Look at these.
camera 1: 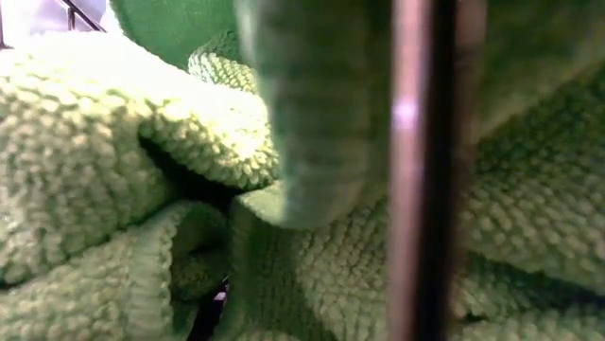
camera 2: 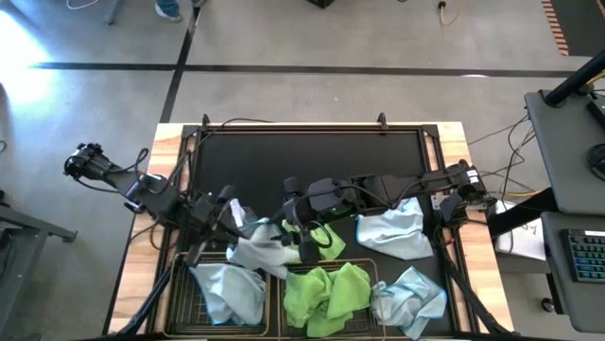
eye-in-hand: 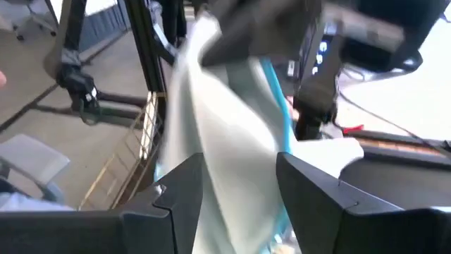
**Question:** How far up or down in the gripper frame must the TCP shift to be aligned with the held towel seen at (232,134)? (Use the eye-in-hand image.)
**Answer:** 1.0cm up

